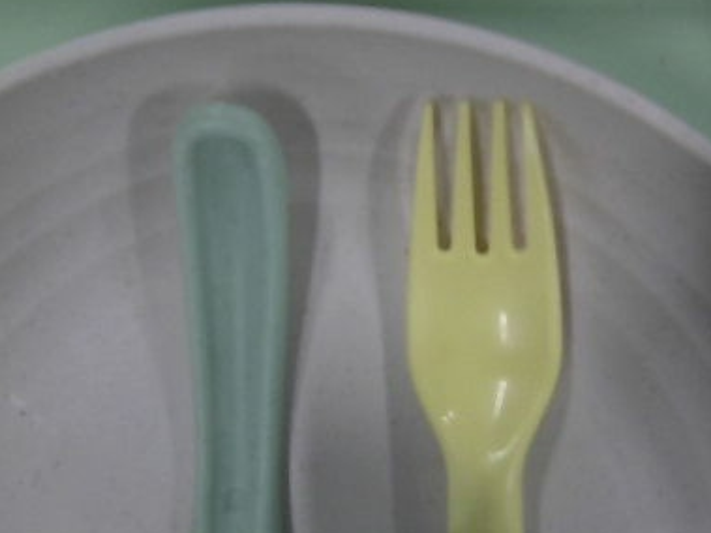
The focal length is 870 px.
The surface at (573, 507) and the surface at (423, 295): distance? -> Approximately 4.8 centimetres
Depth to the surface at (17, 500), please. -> Approximately 15.2 centimetres
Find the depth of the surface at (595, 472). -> Approximately 15.0 centimetres
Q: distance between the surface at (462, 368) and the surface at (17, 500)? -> Approximately 8.0 centimetres
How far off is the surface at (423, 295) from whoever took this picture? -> Approximately 14.2 centimetres
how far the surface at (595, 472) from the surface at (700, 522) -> Approximately 2.1 centimetres
